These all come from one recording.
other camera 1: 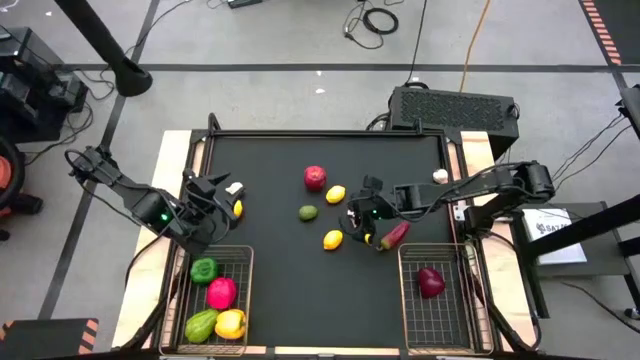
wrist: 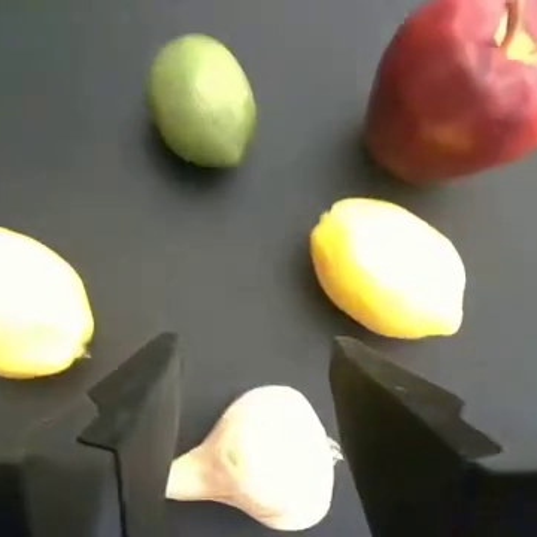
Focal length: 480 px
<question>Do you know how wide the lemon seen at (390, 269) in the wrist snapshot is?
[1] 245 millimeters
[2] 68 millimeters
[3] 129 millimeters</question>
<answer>[2]</answer>
